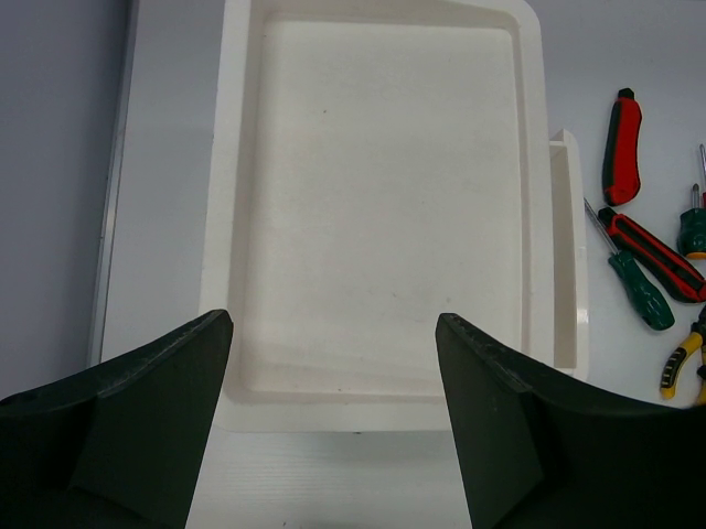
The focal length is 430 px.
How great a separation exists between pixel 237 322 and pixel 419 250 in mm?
111

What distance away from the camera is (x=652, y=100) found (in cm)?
54.1

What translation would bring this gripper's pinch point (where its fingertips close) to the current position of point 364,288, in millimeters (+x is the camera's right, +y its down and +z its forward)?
(15, -7, 101)

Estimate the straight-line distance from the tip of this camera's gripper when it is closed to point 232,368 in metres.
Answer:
0.097

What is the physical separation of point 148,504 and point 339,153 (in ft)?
0.699

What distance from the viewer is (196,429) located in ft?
0.390

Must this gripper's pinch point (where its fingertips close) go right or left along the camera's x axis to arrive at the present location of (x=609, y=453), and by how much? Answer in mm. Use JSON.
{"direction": "right", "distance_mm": 37}

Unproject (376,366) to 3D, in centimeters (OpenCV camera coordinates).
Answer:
(1.6, 5.4, 24.3)

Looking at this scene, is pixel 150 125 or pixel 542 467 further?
pixel 150 125

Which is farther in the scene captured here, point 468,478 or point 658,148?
point 658,148

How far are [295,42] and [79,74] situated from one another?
1.111 feet

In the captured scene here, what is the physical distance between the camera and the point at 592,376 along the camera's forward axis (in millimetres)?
491

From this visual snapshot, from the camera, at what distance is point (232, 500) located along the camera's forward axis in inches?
17.89

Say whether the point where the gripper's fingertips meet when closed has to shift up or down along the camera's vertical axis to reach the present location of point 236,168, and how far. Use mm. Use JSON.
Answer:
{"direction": "up", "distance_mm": 71}

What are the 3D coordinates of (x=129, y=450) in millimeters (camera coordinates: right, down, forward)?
(-42, 35, 83)

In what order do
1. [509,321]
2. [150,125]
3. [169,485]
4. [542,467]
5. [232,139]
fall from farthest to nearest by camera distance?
[150,125], [509,321], [232,139], [169,485], [542,467]

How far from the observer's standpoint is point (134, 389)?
0.277ft

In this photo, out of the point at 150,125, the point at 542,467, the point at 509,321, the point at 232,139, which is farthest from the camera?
the point at 150,125

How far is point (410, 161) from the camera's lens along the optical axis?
0.864 feet

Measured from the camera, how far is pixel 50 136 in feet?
1.417

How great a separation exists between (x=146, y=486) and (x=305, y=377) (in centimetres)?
15.3

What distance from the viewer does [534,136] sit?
0.262 meters

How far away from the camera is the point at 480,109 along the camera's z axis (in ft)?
0.884

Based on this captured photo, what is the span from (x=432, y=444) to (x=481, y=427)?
0.409 meters

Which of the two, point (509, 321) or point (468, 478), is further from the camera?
point (509, 321)

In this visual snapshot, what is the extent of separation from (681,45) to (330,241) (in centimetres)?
60.1

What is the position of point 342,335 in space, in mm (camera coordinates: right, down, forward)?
(-3, 36, 246)
